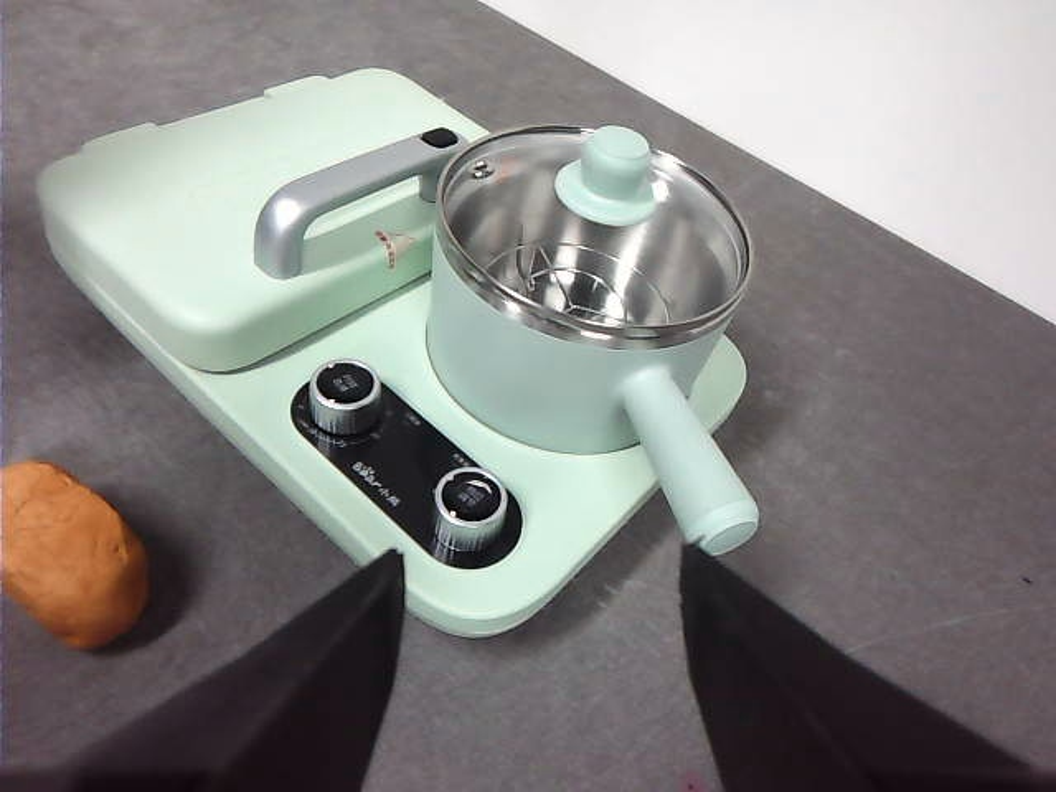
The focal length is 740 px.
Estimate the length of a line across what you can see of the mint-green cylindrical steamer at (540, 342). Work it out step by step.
Real size ≈ 14.8 cm
Edges: (428, 346), (718, 337)
Size in pixels = √((718 - 428)² + (346 - 337)²) = 290 px
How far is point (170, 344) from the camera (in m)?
0.364
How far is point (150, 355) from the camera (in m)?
0.386
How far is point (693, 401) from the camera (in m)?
0.415
